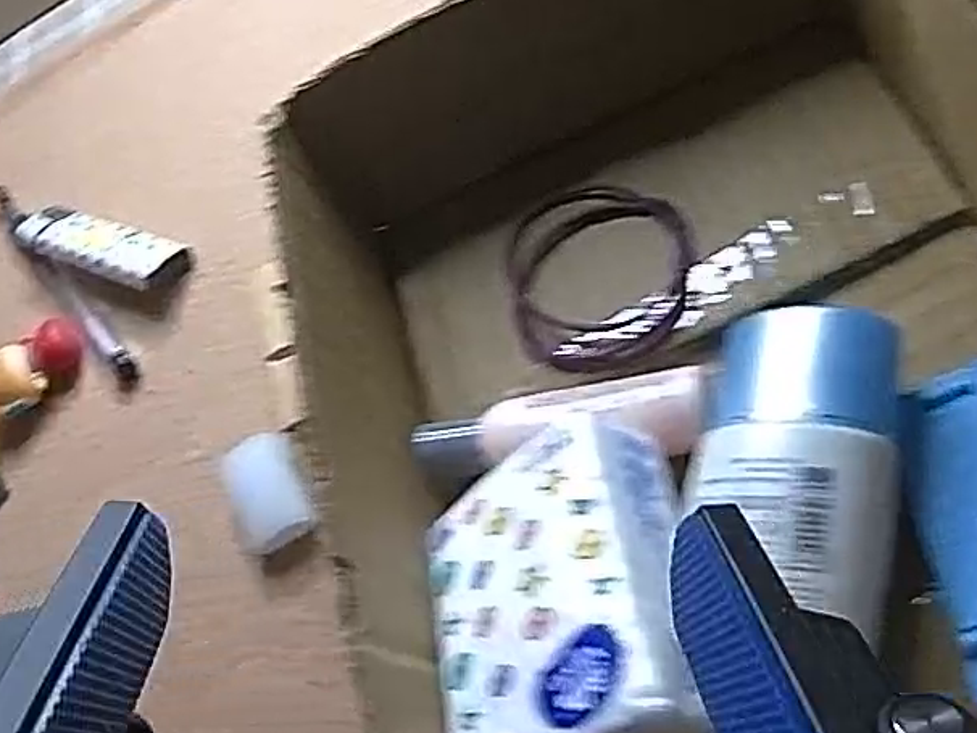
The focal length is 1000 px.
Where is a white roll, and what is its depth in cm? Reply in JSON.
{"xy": [270, 490], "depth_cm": 27.0}
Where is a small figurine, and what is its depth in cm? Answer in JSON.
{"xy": [23, 368], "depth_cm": 33.9}
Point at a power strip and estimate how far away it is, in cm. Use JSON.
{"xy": [102, 245], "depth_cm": 35.2}
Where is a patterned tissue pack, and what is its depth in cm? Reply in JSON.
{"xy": [537, 600], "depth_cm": 18.1}
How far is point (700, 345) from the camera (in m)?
0.24
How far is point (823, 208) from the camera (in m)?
0.24
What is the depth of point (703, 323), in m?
0.24
